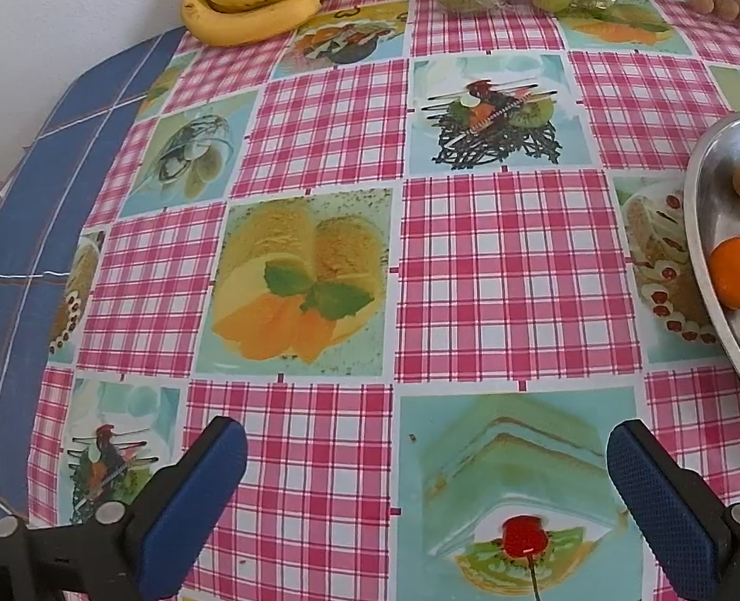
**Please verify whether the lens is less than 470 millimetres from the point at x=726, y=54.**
yep

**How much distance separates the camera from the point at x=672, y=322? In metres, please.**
It's 0.184 metres away.

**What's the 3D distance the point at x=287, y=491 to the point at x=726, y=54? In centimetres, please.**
Roughly 46.7 centimetres.

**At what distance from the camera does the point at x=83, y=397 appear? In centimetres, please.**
Around 26.3 centimetres.

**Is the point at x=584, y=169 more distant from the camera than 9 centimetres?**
yep

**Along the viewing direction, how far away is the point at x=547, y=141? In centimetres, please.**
Close to 24.7 centimetres.

